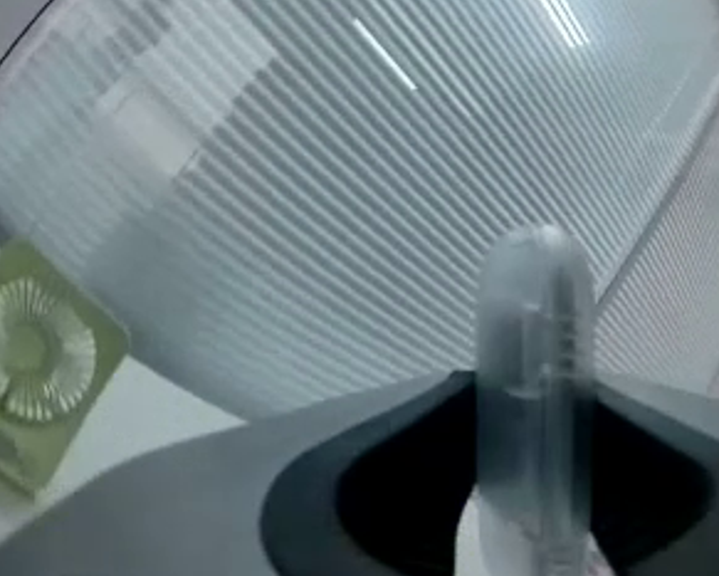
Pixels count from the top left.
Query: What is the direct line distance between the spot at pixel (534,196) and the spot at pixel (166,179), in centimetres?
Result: Roughly 58.6 centimetres
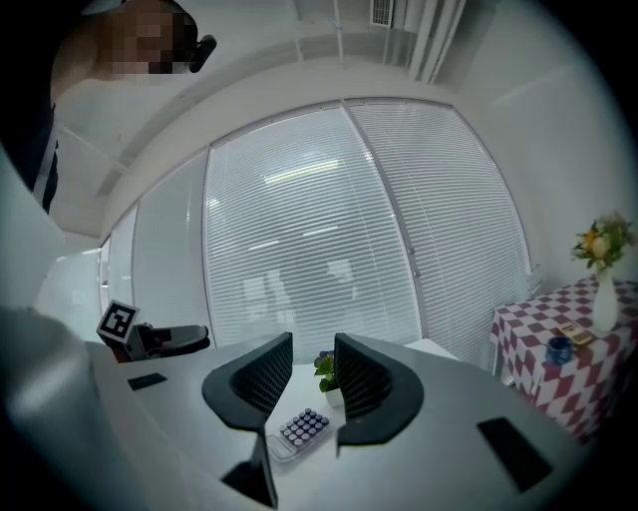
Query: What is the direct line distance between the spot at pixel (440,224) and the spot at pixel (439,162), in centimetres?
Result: Roughly 41.6 centimetres
